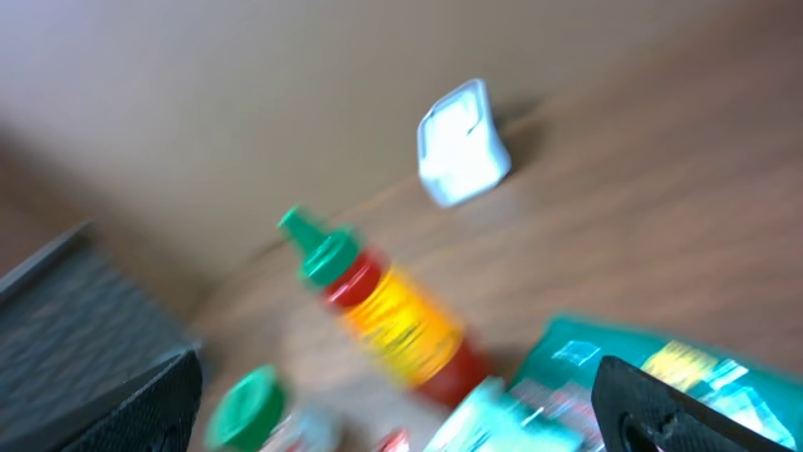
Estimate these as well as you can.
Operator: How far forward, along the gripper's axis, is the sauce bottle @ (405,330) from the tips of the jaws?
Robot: 129 mm
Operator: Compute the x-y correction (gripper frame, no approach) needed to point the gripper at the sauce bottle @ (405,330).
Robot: right 4 mm, down 92 mm
